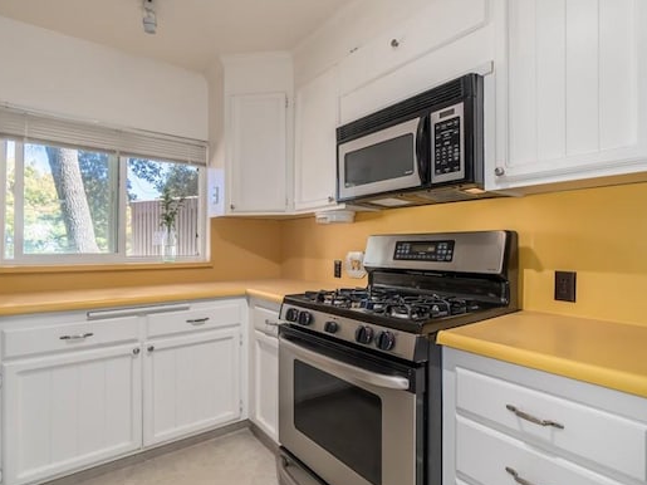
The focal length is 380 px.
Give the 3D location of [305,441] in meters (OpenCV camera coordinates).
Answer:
(-0.08, 0.89, 1.67)

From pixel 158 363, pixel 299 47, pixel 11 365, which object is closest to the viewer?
pixel 11 365

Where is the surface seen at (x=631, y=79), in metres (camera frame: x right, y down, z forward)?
(0.86, -0.45, 1.08)

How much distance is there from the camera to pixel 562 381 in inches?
37.3

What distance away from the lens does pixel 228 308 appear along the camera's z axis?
7.53 ft

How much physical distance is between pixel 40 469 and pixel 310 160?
2.10 meters

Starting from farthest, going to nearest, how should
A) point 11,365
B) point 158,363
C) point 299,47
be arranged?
point 299,47 > point 158,363 > point 11,365

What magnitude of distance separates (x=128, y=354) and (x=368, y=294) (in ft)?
4.24

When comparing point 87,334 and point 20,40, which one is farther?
point 20,40

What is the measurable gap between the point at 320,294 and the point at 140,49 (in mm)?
2076

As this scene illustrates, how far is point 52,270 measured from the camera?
223 cm

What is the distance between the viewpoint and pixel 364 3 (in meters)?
1.98

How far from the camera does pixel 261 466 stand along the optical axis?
2.05 meters

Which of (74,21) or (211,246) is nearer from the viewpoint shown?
(74,21)

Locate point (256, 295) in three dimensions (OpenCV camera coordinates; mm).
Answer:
(-403, 322, 2265)

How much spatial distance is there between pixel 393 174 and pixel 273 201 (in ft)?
3.55

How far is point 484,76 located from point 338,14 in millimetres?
1097

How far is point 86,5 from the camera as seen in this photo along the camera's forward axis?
2037mm

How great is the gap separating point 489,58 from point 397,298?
1010mm

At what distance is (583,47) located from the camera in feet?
3.87

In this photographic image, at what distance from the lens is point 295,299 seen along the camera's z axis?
5.87 feet

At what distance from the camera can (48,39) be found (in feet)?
7.47
